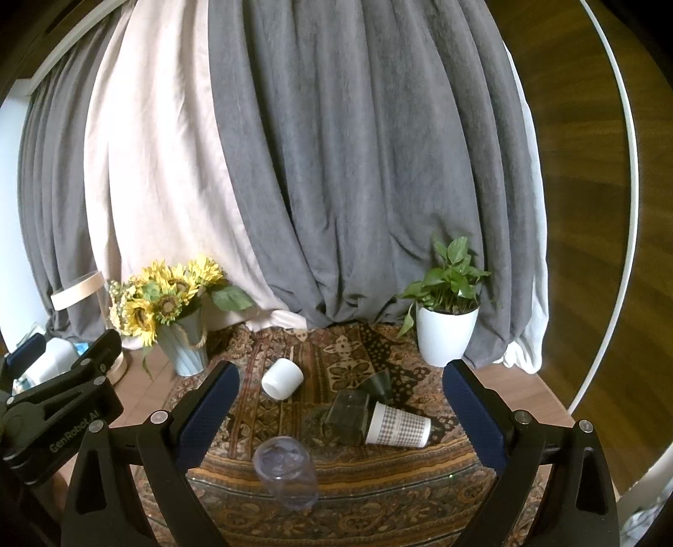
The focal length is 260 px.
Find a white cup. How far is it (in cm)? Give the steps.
Position in the image: (282, 378)
Edges: (268, 368), (295, 391)
Apparent size = sqrt((295 - 268)^2 + (391 - 368)^2) = 35 px
Actual size: about 6.7 cm
Depth = focal length * actual size / apparent size = 260 * 6.7 / 35 = 49.8 cm
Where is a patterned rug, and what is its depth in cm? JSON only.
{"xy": [336, 488], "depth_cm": 29.1}
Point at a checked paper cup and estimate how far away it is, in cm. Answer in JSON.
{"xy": [397, 426], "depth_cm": 34.0}
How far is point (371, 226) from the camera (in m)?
0.491
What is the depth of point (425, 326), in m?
0.498
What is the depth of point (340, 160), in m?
0.484
